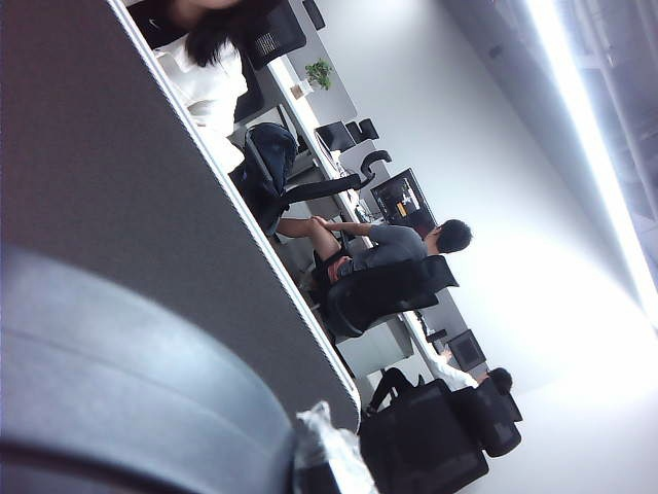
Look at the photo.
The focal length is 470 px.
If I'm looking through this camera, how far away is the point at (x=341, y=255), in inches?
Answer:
121.9 inches.
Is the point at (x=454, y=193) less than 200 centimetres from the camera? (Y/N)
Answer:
N.
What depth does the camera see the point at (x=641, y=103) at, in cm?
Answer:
370.3 centimetres.
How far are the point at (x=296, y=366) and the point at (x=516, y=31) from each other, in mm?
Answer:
5186 millimetres.
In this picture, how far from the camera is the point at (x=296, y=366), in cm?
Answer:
32.8 centimetres.
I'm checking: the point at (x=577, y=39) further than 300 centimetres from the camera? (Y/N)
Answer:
Y.
